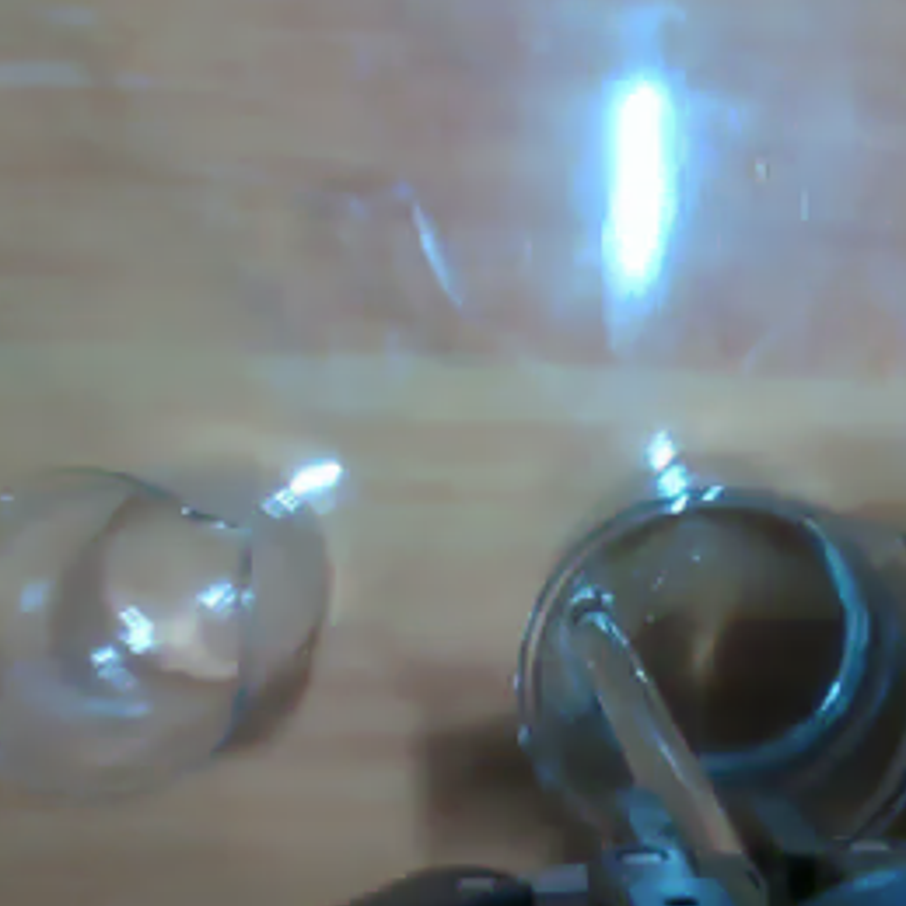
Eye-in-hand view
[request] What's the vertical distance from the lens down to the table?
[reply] 16.6 in.
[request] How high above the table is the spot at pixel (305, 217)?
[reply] 0.0 in.
